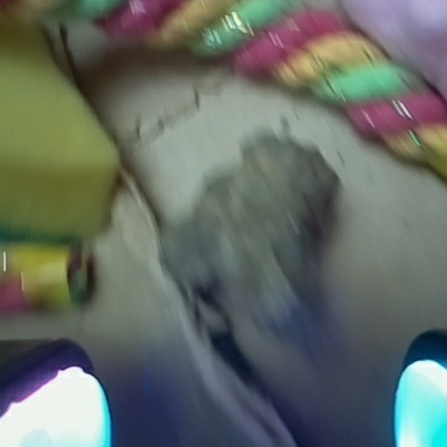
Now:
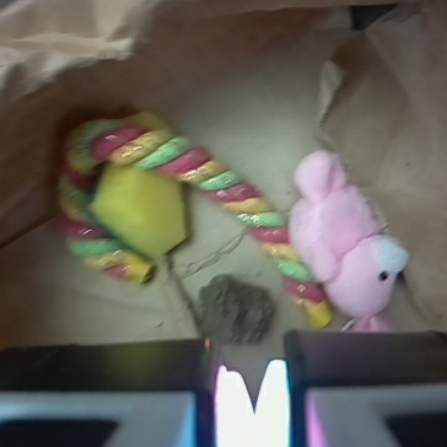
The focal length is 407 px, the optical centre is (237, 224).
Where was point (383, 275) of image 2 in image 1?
moved
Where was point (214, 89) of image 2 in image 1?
out of view
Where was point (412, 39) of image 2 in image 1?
out of view
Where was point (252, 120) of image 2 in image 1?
out of view
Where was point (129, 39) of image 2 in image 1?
out of view
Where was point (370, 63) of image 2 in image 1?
out of view
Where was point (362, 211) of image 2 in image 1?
out of view
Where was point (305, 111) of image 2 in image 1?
out of view
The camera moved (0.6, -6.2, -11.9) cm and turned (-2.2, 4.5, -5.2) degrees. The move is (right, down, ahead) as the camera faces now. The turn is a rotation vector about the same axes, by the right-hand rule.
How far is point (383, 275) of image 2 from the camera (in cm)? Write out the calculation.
Match in image 1: it moved, so can't triangulate
Depth ≈ 18.1 cm
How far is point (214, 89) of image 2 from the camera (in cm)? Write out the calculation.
Match in image 1: out of view, so can't triangulate
Depth ≈ 21.3 cm
